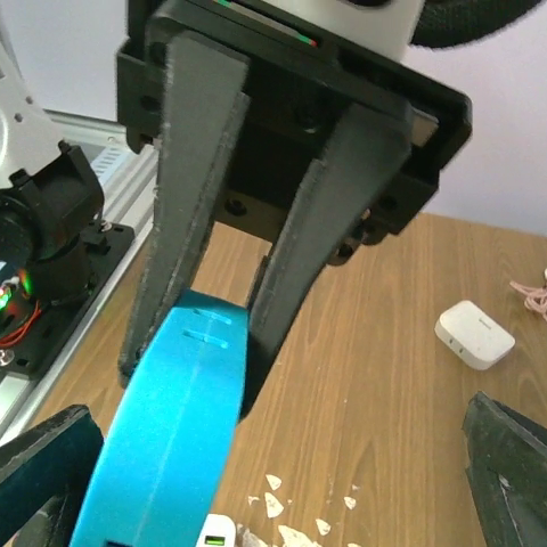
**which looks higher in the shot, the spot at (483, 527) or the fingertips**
The fingertips

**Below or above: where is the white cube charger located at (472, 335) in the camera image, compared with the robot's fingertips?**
Above

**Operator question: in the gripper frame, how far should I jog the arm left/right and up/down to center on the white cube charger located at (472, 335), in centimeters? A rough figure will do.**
Right by 18 centimeters, down by 17 centimeters

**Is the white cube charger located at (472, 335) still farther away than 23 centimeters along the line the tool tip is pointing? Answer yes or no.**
Yes

